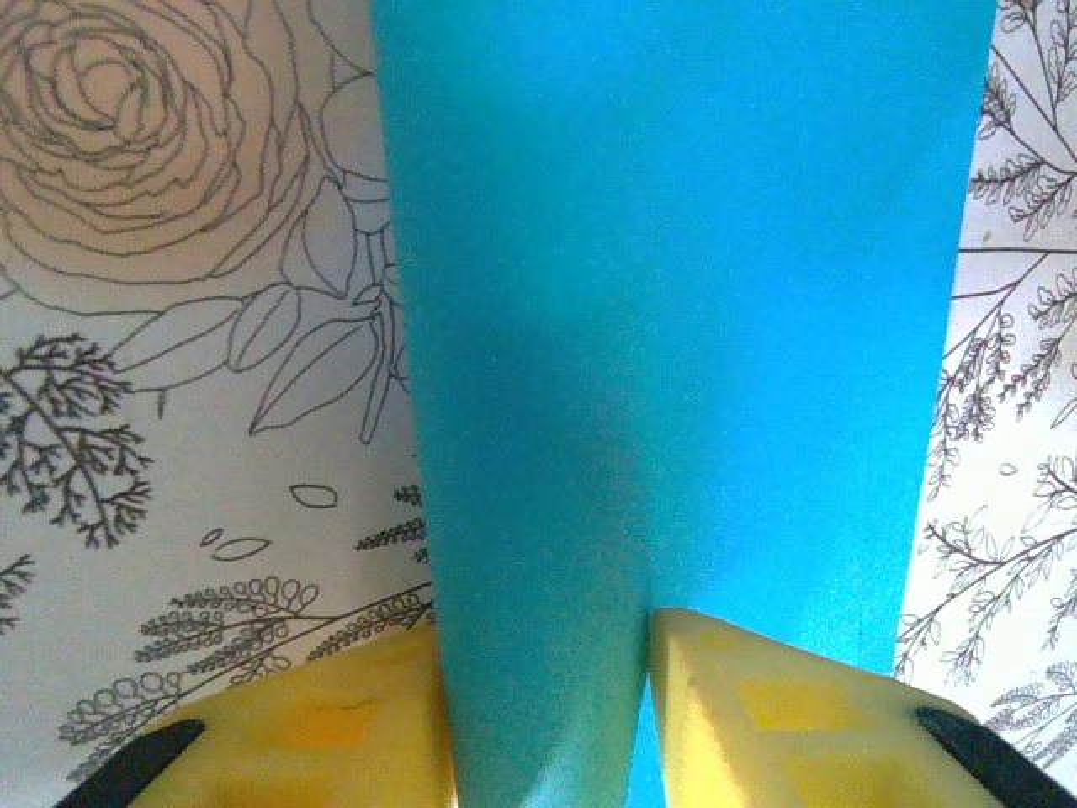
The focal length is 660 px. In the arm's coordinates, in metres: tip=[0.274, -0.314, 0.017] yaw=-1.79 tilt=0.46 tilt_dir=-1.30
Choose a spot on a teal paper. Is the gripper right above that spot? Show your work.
Teal paper: at (679, 214)
Spot straight below the gripper: (556, 645)
Gap right in the image ≈ 0.017 m
Gap up in the image ≈ 0.059 m
Image right, in the arm's axes = (cos(yaw), sin(yaw)) = (cos(-1.79), sin(-1.79)) = (-0.217, -0.976)
Image up, in the arm's axes = (-sin(yaw), cos(yaw)) = (0.976, -0.217)
Move = gap right × image right + gap up × image up = 0.017 × (-0.217, -0.976) + 0.059 × (0.976, -0.217) = (0.054, -0.029) m
Goal = tip + move = (0.274, -0.314) + (0.054, -0.029) = (0.328, -0.343) m
Distance to move = √(0.054² + (-0.029)²) = 0.061 m
Lined up (within 0.02 m)? 0.061 ≥ 0.02, so no
